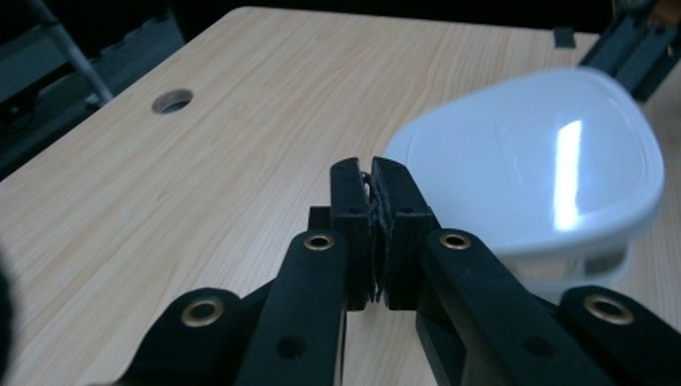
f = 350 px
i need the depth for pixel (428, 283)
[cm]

7.7

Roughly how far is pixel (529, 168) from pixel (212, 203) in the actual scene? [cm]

24.7

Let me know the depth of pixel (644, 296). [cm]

20.7

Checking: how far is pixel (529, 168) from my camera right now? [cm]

12.6

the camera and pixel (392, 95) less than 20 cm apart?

No.

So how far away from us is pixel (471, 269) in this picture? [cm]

6.7

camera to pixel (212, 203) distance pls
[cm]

29.7

